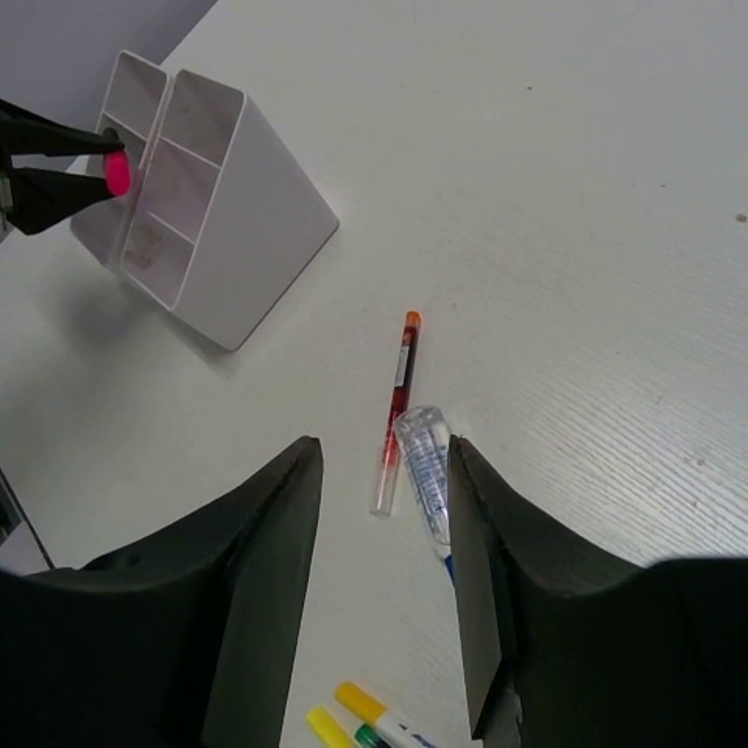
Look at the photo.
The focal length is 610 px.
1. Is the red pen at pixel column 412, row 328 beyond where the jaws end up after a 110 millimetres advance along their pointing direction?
Yes.
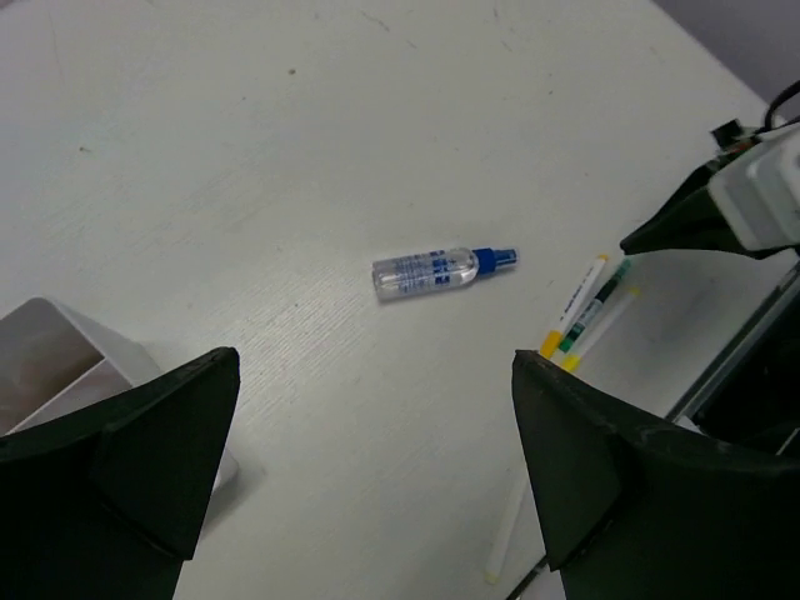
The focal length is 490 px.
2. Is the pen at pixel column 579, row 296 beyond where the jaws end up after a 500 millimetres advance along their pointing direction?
No.
